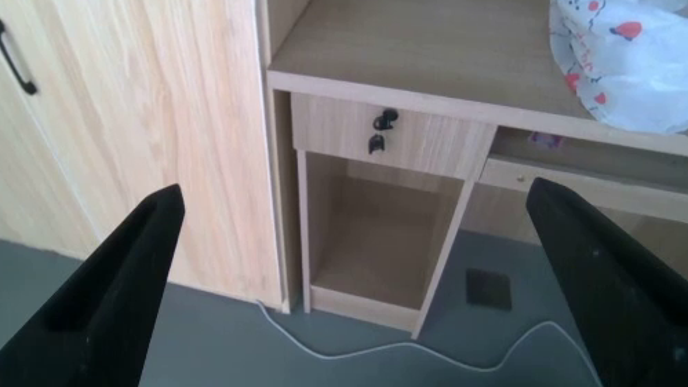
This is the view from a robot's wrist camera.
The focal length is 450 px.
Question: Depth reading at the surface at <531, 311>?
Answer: 1.140 meters

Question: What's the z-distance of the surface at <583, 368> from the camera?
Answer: 1.060 meters

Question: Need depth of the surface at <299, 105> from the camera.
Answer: 0.656 meters

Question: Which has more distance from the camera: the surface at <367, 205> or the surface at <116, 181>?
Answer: the surface at <367, 205>

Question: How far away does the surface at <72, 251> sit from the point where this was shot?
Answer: 1.049 meters

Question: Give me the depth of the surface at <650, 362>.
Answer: 0.087 meters

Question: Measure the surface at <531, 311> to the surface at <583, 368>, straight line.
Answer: 0.160 meters

